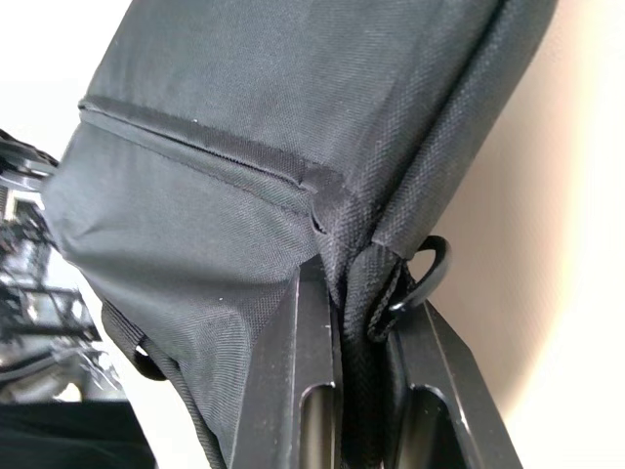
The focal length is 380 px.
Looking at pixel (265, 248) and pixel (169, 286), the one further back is pixel (169, 286).
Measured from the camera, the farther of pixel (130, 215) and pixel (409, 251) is pixel (130, 215).
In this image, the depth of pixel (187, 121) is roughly 0.16 metres.
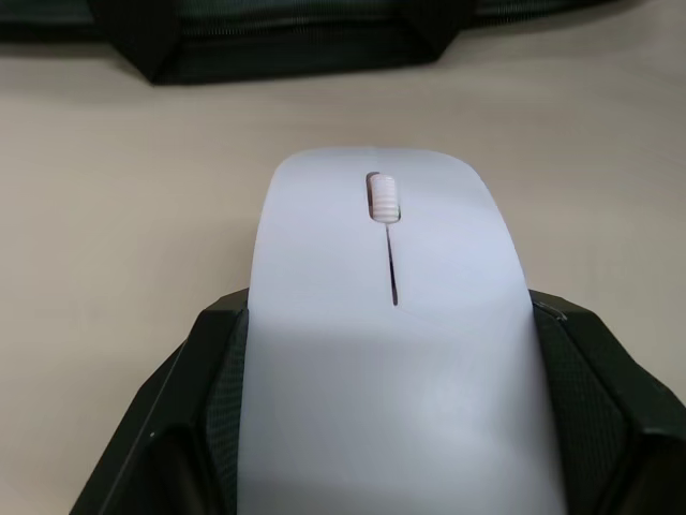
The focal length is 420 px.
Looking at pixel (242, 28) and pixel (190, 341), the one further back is pixel (242, 28).
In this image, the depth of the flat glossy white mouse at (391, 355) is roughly 0.07 metres.
